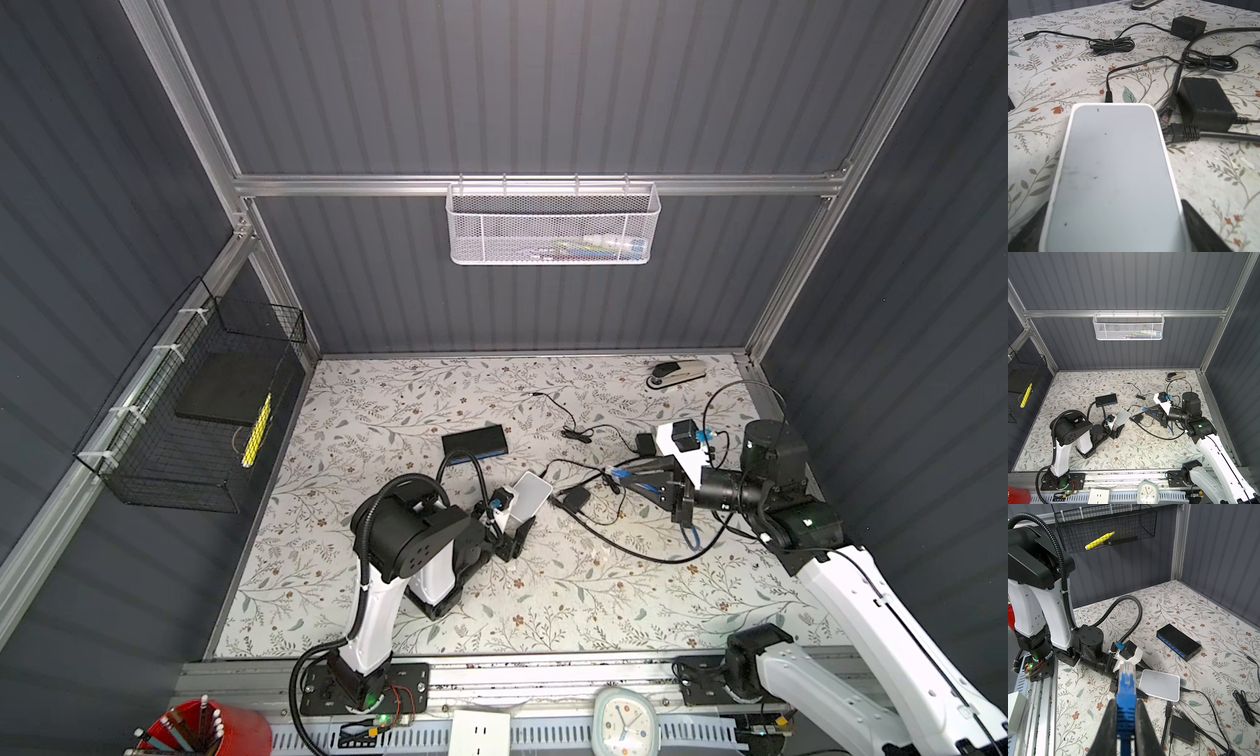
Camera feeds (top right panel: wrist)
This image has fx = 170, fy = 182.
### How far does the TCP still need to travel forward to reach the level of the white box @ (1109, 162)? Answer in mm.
17 mm

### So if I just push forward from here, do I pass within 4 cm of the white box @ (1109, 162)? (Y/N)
Y

